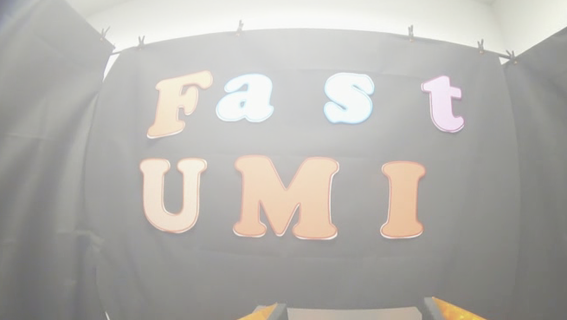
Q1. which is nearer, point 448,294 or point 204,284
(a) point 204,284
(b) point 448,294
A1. (b)

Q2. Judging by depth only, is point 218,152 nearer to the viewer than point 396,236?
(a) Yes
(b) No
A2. (b)

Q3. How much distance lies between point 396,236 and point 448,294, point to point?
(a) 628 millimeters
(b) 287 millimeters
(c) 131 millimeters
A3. (b)

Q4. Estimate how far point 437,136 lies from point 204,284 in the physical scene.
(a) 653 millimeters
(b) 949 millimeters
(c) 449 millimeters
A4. (b)

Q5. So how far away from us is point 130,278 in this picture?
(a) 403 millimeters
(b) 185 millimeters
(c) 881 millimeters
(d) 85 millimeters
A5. (c)

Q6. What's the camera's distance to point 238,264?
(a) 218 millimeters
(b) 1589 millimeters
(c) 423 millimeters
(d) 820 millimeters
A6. (d)

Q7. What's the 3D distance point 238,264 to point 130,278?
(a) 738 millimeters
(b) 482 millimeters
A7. (b)

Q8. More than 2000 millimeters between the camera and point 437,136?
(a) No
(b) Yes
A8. (a)

